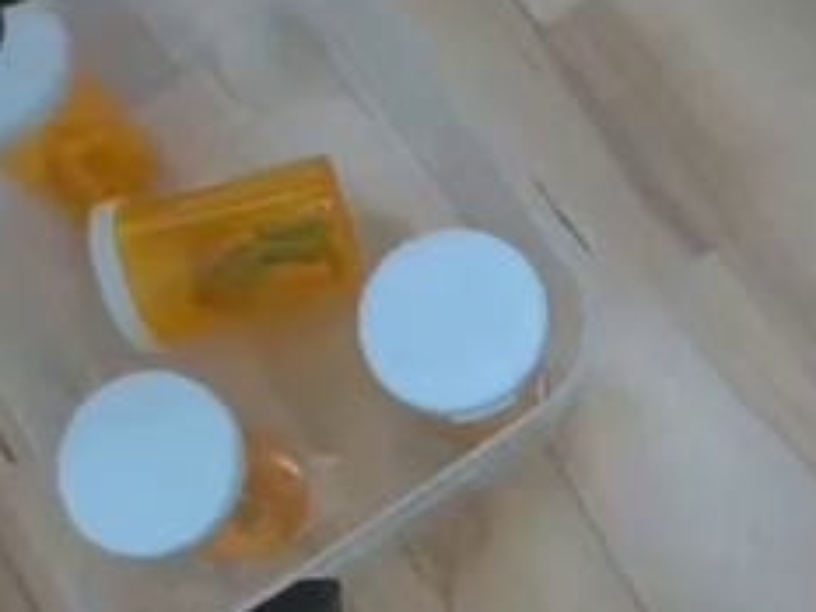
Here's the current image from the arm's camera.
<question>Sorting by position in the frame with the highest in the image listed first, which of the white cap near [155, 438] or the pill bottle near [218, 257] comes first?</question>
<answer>the pill bottle</answer>
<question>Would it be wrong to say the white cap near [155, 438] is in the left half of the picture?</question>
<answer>no</answer>
